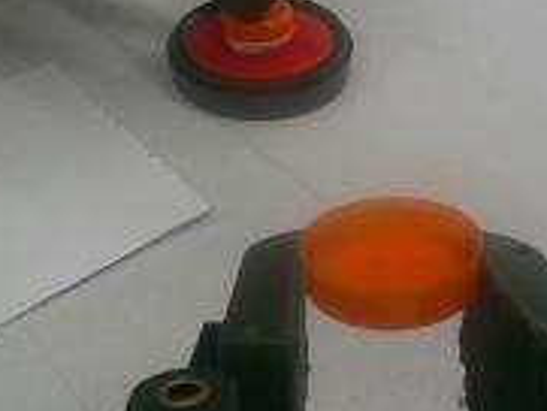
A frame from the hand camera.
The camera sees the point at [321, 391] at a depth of 15.7 cm.
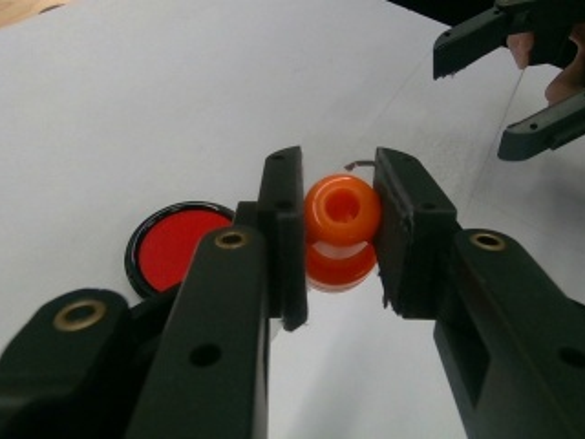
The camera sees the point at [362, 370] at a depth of 19.8 cm.
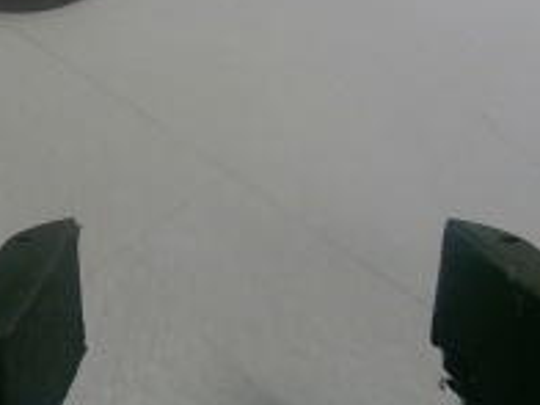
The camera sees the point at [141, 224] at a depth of 17.4 cm.
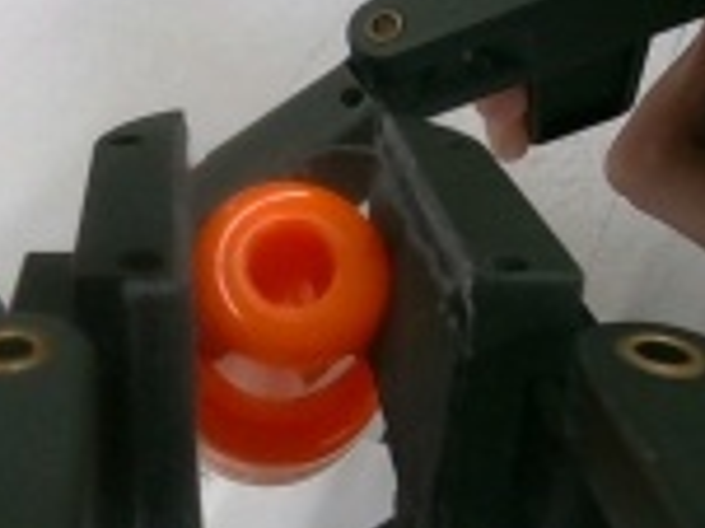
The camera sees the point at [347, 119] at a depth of 13.6 cm.
